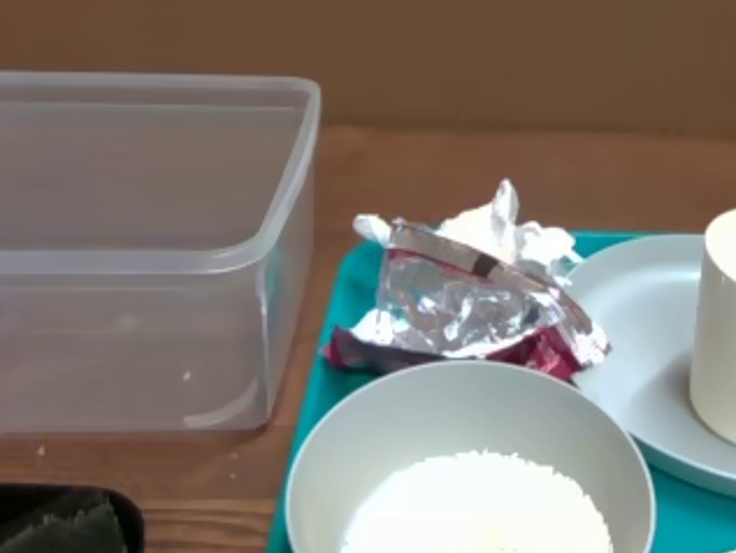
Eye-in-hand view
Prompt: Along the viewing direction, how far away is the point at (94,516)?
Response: approximately 95 mm

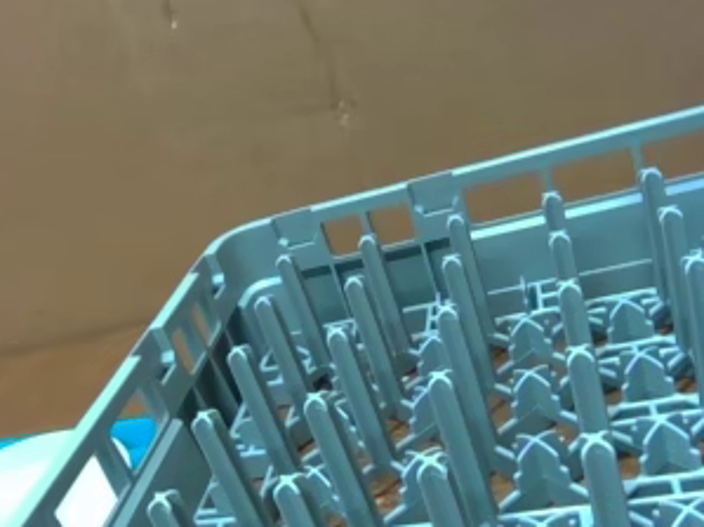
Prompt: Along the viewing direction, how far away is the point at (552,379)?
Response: approximately 402 mm

